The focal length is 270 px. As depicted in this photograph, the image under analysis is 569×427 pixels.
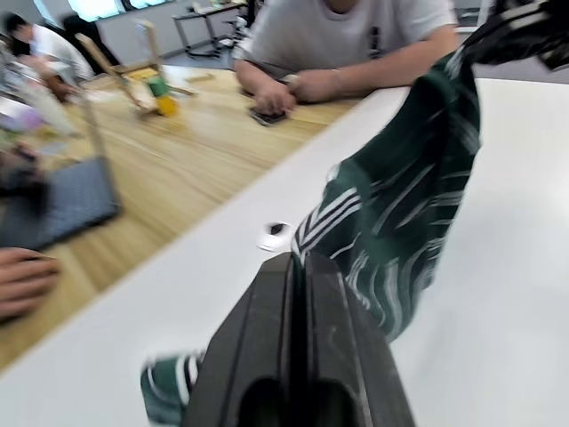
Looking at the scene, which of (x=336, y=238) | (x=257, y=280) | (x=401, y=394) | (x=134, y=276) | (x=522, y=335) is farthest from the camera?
(x=134, y=276)

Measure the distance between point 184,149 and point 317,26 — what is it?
0.461 meters

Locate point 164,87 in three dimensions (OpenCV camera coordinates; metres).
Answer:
(-0.338, -0.386, 0.725)

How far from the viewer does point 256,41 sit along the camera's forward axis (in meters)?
0.751

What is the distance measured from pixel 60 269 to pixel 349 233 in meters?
0.419

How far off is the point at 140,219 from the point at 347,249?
39.5 centimetres

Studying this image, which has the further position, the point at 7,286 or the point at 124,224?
the point at 124,224

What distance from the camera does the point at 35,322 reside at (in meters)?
0.305

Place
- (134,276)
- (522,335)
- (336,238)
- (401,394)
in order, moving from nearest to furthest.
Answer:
1. (401,394)
2. (336,238)
3. (522,335)
4. (134,276)

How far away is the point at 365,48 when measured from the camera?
0.681 metres

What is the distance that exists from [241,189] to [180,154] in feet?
0.685

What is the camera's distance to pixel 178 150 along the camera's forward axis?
565 mm

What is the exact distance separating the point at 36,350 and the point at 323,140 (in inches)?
19.98

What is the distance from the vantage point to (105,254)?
36.9 cm

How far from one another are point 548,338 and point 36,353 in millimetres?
485

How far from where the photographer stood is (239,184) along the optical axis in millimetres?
446

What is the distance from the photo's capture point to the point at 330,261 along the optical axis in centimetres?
8.2

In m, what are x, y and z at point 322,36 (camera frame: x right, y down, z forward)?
(0.080, -0.497, 0.686)

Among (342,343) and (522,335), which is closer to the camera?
(342,343)

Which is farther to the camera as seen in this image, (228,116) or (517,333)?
(228,116)

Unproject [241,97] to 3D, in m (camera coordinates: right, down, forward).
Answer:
(-0.137, -0.371, 0.747)

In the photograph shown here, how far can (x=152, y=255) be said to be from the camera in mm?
355

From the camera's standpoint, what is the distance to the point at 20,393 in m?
0.249
